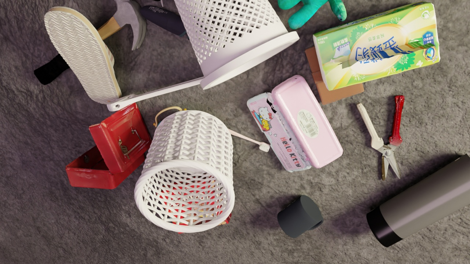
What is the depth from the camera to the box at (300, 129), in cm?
71.8
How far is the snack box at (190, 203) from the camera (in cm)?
87.8
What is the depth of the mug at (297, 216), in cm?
80.5
